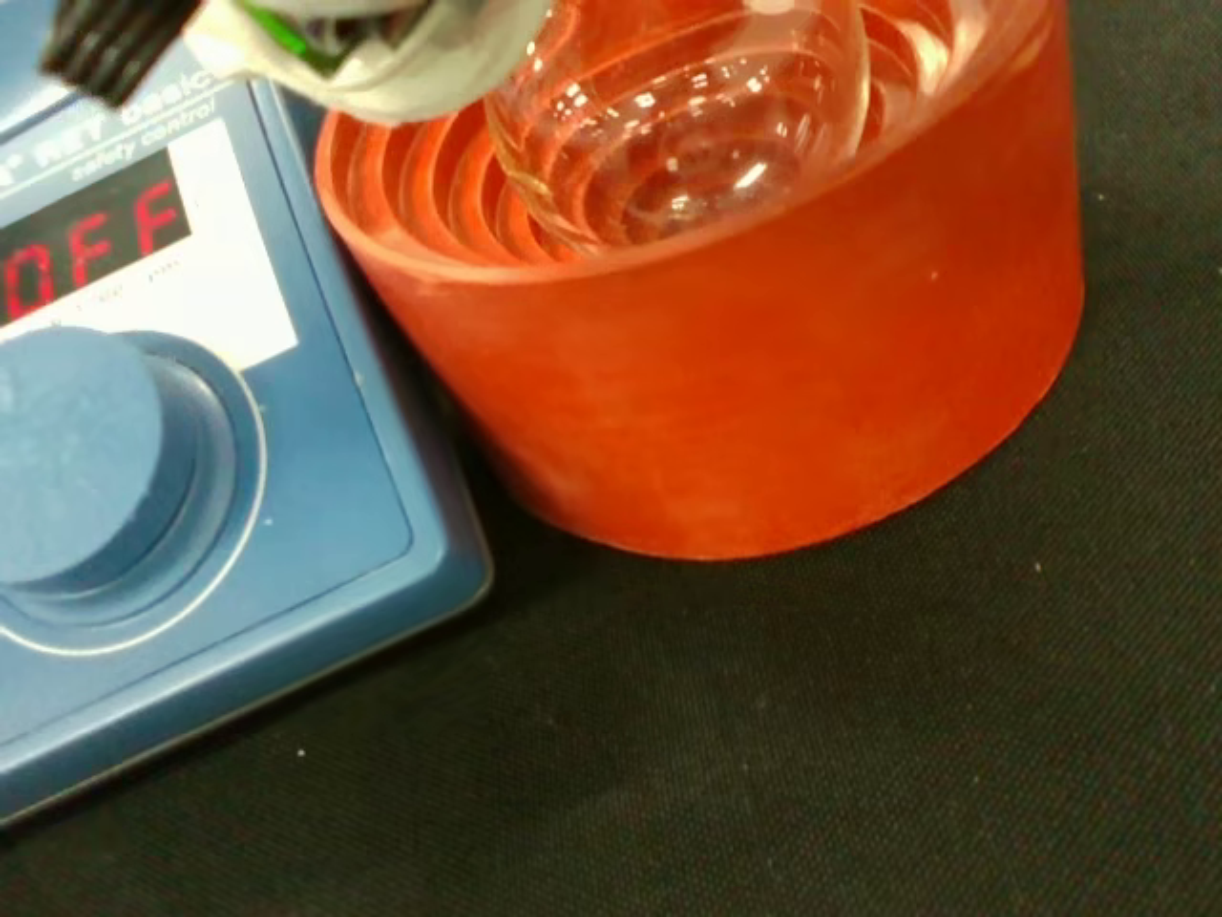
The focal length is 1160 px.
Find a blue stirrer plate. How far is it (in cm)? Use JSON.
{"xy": [172, 478], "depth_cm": 13.0}
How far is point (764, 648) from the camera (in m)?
0.14
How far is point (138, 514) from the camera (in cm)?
12.7
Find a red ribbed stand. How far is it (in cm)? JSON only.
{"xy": [766, 363], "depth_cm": 12.5}
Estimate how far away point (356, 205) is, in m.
0.15
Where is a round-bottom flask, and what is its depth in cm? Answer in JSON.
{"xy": [678, 125], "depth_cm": 15.2}
